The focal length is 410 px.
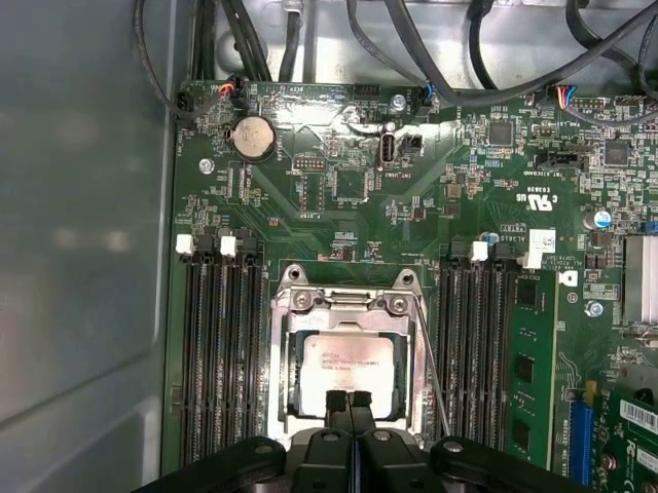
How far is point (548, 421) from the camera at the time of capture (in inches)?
6.56

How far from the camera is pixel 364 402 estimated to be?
14.9 cm

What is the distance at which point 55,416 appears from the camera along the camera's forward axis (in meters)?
0.13

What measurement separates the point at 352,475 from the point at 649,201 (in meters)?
0.20

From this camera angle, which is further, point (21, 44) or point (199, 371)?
point (199, 371)

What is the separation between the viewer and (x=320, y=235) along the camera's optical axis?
7.97 inches

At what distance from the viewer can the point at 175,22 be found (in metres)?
0.20

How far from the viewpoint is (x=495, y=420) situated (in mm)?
197

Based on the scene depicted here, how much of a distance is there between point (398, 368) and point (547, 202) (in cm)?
11.0

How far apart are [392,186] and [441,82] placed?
0.05 metres

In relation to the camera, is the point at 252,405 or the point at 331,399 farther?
the point at 252,405

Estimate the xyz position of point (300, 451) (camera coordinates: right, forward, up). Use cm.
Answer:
(-0.7, 11.0, -5.4)

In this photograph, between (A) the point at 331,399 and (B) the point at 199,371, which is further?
(B) the point at 199,371

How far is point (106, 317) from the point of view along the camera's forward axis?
153mm

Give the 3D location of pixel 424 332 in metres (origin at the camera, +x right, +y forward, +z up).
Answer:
(0.048, 0.199, -0.040)

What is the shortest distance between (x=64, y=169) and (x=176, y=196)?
79mm

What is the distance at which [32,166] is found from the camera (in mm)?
111

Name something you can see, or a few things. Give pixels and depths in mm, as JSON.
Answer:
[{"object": "cpu cover", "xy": [343, 300], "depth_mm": 196}, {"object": "thin metal lever rod", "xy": [433, 370], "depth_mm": 198}]
